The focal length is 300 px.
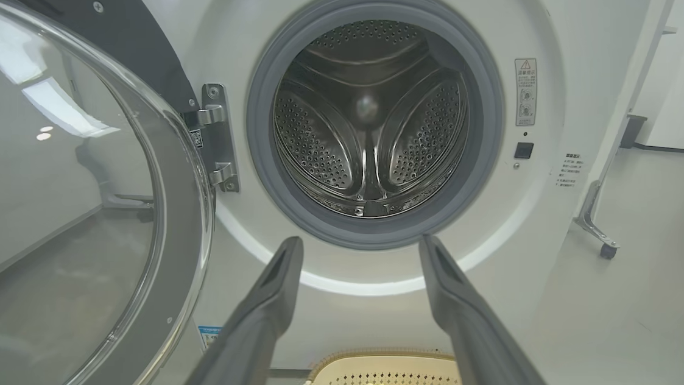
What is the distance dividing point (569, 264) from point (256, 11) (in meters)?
1.085

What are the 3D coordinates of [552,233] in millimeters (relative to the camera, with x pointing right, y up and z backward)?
(293, -57, -401)

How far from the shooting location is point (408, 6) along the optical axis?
0.308 meters

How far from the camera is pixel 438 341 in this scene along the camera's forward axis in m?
0.494

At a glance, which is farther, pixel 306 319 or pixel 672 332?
pixel 672 332

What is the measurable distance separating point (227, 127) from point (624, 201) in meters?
1.827

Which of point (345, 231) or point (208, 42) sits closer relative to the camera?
point (208, 42)

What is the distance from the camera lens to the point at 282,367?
1.791ft

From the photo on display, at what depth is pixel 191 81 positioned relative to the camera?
353 millimetres

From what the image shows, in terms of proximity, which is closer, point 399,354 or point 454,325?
point 454,325

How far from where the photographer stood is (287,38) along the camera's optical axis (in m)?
0.330

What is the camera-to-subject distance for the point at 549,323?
0.685 meters

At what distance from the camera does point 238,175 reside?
410 millimetres

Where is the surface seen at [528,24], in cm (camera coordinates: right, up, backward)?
(20.3, 18.2, -30.7)

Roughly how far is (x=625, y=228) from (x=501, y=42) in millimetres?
1295

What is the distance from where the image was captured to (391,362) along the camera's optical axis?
0.459m

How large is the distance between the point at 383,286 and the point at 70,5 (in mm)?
456

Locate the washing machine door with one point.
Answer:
[68,222]
